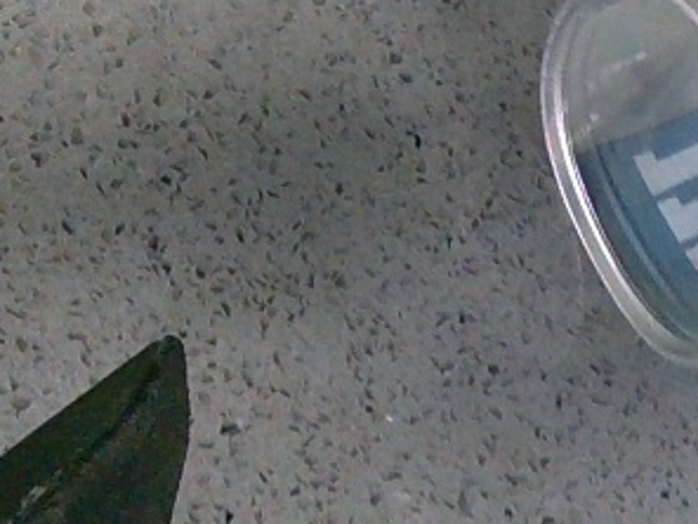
Prompt: How far is the surface at (668, 470) from me, looking through this camera (cm)? Just the number.
Response: 20.1

Prompt: If I'm looking through this camera, how far away is the surface at (206, 444) (cm)? Just the number.
Response: 18.4

Prompt: how far away is the surface at (17, 499) from the camera in this shot
Measure in cm. Just the number.
Response: 8.0

Prompt: I'm trying to figure out if the surface at (696, 15) or the surface at (564, 116) is closer to the camera. Which?
Response: surface at (696, 15)

Prompt: What's the z-distance of the surface at (392, 3) from the camera (cm)? Just the number.
Response: 20.6

Prompt: Please compute the straight-line distance between the surface at (668, 470) and the surface at (17, 499). Measure in cm. Just the number.
Response: 15.7

Prompt: If you stretched a string from the surface at (90, 29) straight to the surface at (564, 116), how long would it be (cm)? Just the number.
Response: 9.9

Prompt: Looking at this photo, what's the depth of the surface at (90, 29) (cm)? Just the number.
Response: 19.3

